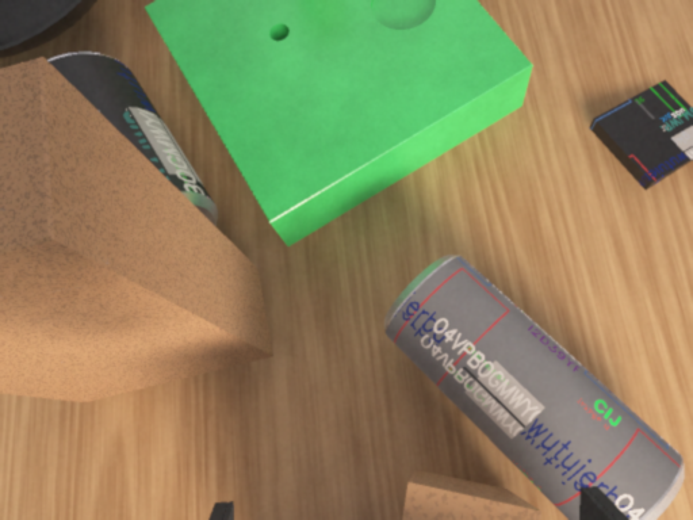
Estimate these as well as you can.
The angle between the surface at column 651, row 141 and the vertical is 79 deg.
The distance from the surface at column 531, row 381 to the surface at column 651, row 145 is 0.16 metres.
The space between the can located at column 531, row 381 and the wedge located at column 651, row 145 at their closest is 0.10 metres.
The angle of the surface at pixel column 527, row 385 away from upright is 87 deg.
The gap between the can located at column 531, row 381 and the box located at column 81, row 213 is 0.06 metres.
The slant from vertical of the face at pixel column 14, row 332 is 0 deg.
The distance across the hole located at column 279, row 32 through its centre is 0.01 metres.
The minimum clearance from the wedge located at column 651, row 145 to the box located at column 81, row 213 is 0.20 metres.
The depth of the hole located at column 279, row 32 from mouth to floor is 0.01 metres.
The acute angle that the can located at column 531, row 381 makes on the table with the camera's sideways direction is 47 deg.
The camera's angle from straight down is 19 deg.
